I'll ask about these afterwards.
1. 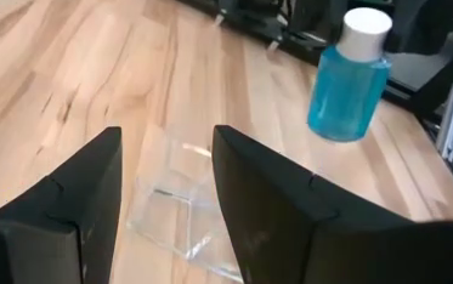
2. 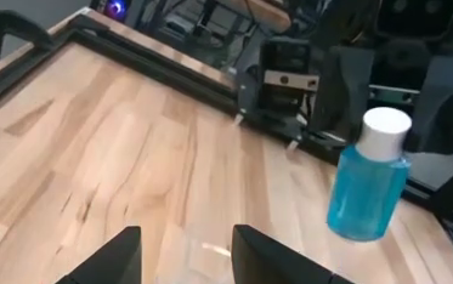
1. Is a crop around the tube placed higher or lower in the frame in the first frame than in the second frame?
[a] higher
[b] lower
[a] higher
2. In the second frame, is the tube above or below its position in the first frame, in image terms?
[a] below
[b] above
[a] below
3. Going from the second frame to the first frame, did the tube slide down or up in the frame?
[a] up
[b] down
[a] up
